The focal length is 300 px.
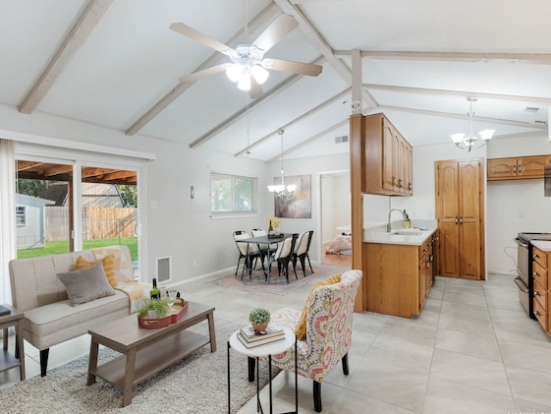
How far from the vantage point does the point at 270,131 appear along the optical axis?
601 centimetres

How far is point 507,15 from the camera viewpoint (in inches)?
88.0

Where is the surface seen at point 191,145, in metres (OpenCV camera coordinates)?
(-1.57, -1.15, 5.64)

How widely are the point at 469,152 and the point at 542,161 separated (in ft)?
3.60

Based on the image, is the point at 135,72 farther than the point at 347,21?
Yes

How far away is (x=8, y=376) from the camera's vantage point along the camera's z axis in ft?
8.15

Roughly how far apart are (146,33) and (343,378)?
142 inches

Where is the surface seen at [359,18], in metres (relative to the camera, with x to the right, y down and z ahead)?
(0.78, -1.74, 2.78)

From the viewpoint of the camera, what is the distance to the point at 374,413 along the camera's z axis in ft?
6.41

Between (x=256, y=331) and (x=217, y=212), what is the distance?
15.7ft

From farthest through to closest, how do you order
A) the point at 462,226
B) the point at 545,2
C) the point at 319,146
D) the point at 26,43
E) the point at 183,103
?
the point at 319,146 → the point at 462,226 → the point at 183,103 → the point at 26,43 → the point at 545,2

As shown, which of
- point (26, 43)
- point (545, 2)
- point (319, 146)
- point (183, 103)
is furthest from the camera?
point (319, 146)

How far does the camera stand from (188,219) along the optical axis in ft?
18.4

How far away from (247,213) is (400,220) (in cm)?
336

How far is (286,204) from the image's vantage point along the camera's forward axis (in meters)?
7.45

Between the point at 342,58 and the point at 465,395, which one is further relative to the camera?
the point at 342,58

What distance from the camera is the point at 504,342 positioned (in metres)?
2.88

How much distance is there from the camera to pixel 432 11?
93.3 inches

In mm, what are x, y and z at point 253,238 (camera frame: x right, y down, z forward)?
(-409, 596, 5722)

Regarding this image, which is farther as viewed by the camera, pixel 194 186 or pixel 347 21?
pixel 194 186

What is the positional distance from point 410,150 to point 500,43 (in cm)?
311

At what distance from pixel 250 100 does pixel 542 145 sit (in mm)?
5007

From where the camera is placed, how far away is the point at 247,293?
471 centimetres
